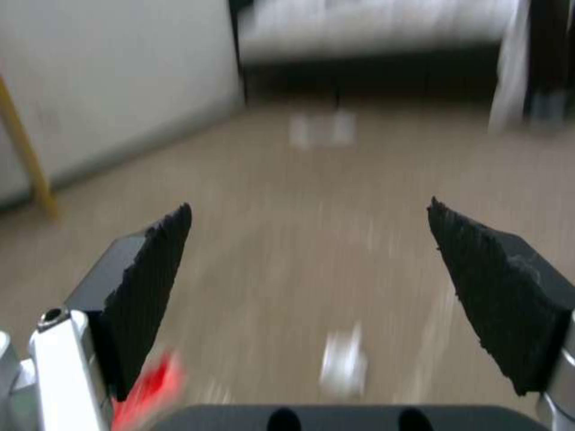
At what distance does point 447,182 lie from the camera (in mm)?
852

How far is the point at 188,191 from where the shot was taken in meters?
1.140

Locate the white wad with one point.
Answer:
[343,363]

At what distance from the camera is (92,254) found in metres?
0.958
